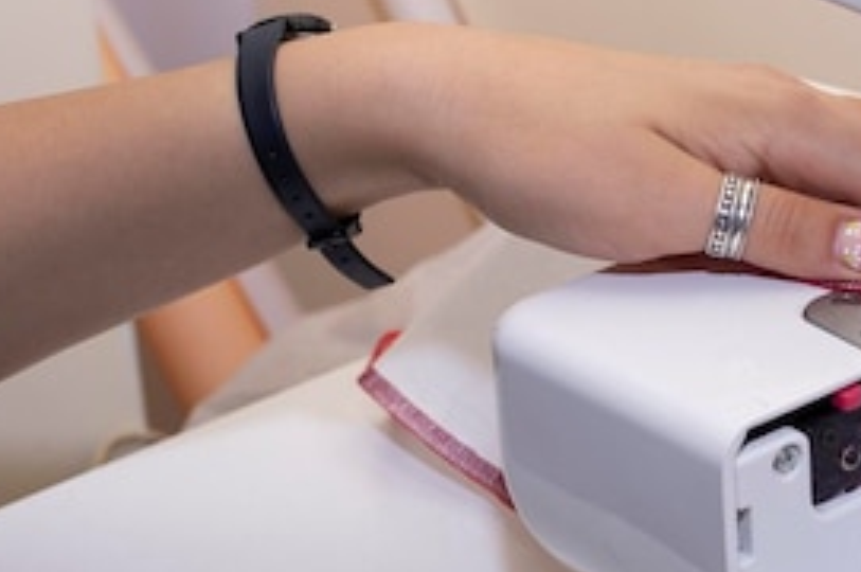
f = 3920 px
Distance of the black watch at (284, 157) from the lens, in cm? 96.2cm
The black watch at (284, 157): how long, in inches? 2.7in
